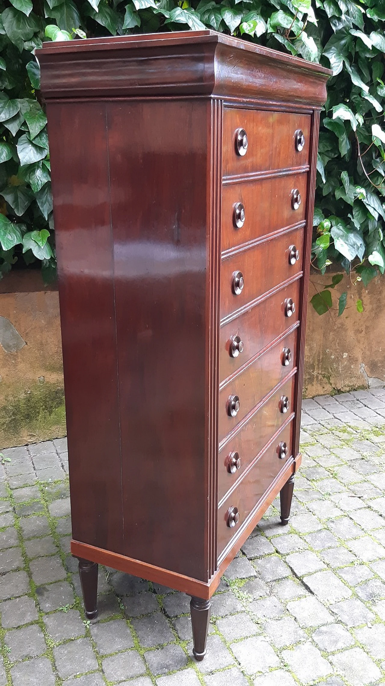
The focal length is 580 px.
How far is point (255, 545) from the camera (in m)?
2.771
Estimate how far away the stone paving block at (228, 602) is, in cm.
240.8
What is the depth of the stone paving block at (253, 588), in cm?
250.0
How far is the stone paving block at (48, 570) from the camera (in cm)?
262.1
